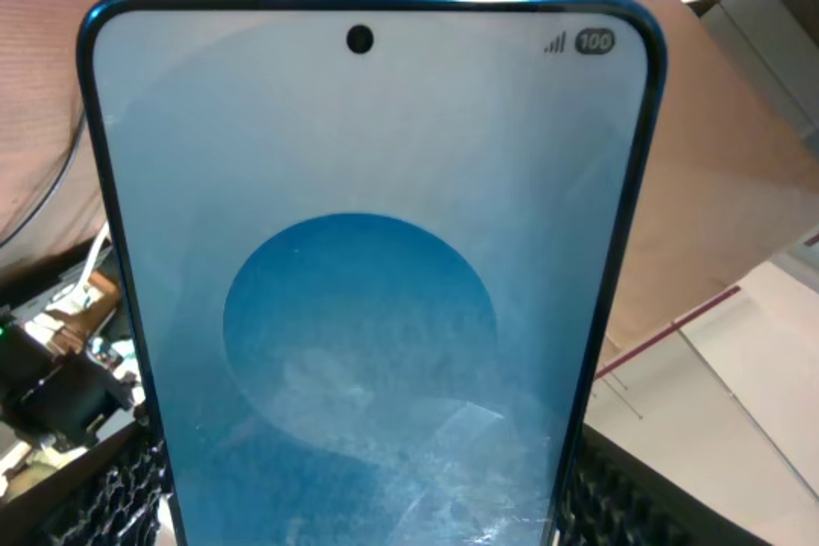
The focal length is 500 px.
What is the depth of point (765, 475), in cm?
206.9
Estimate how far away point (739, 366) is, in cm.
235.7
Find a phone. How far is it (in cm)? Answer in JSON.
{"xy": [370, 156], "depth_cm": 6.9}
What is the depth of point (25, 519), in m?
0.059
